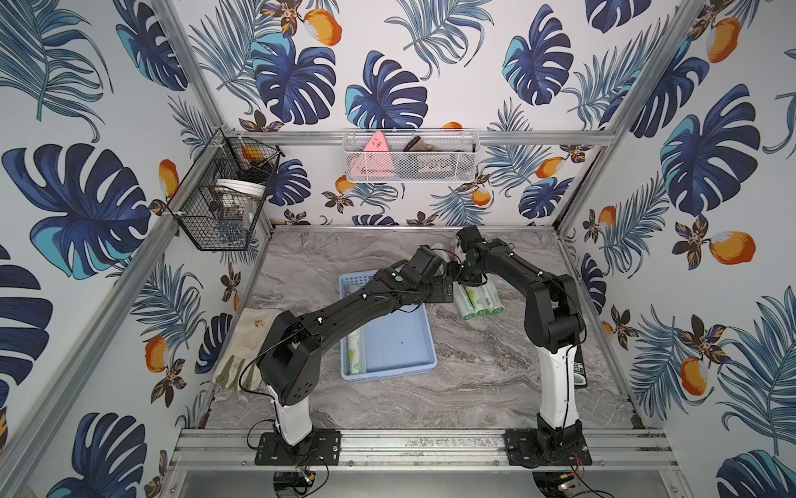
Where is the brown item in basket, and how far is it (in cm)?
(416, 145), 92.3 cm
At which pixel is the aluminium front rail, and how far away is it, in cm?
(363, 448), 77.1 cm
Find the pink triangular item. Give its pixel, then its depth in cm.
(373, 163), 88.7 cm
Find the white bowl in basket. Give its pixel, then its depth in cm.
(240, 189), 79.6 cm
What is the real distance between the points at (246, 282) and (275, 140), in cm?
50.9
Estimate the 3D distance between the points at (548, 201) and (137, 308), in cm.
129.2
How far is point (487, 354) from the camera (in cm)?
92.0
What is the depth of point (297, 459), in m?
0.67
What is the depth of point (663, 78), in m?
0.80
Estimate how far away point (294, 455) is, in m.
0.66
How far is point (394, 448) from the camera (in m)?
0.77
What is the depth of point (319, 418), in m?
0.81
